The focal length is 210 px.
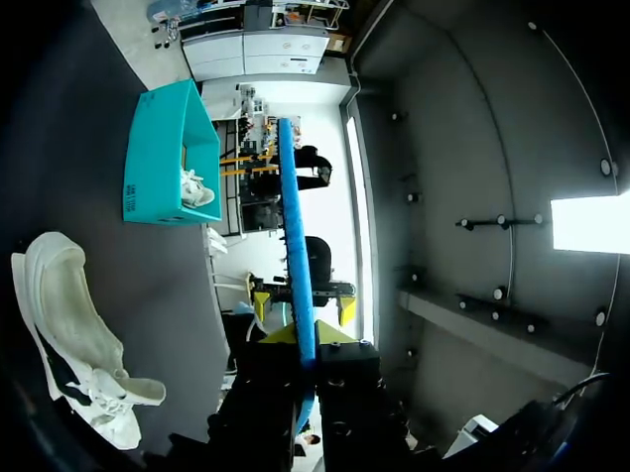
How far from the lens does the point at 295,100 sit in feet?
10.323

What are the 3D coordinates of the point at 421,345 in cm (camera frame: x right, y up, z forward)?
(185.2, -188.8, 293.9)

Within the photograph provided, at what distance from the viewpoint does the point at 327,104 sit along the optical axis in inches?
133.25

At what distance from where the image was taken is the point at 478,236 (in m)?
1.872

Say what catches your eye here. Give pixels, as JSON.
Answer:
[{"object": "insole", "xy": [296, 258]}, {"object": "sneaker", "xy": [69, 330]}]

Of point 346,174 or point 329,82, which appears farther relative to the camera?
point 346,174

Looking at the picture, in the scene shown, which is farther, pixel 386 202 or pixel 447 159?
pixel 386 202

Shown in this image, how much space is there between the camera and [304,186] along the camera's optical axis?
7.727 feet

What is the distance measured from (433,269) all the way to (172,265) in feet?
10.276

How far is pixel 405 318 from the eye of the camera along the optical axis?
3.262 metres

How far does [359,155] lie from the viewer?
2.978m

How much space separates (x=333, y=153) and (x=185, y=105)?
11.105 ft

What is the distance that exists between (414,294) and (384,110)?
314.5 centimetres

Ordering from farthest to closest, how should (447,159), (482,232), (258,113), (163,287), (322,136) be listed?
(322,136) > (258,113) > (447,159) > (482,232) > (163,287)

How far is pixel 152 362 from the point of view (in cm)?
27.4

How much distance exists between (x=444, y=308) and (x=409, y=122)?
2809mm

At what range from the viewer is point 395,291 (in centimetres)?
323.5

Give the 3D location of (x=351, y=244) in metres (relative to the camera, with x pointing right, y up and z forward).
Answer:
(0.618, -0.141, 3.497)
